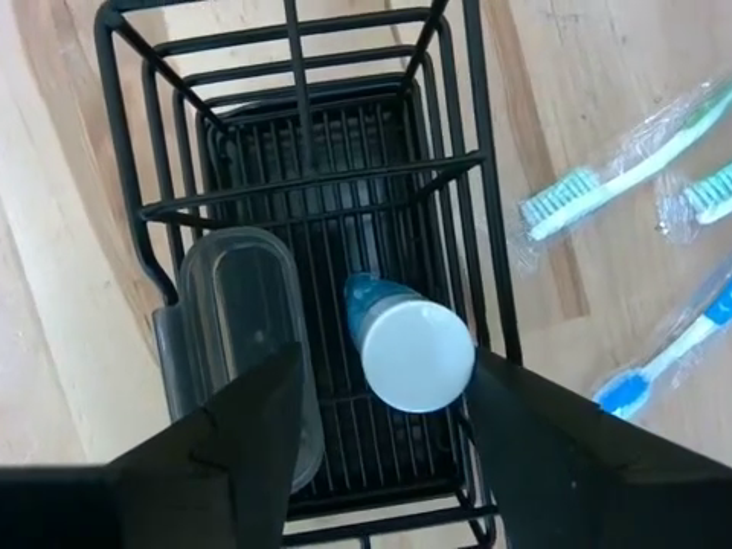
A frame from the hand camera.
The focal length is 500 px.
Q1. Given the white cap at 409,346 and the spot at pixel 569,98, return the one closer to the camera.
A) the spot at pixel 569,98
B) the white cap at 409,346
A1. B

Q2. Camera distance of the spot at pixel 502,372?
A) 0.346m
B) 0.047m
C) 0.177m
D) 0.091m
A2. D

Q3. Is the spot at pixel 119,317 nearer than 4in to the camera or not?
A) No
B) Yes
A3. A

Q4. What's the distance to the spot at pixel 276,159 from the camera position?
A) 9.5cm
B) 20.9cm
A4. B

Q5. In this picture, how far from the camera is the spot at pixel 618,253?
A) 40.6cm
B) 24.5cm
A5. B

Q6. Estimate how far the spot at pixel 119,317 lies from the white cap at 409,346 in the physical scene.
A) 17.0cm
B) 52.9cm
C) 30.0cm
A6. A

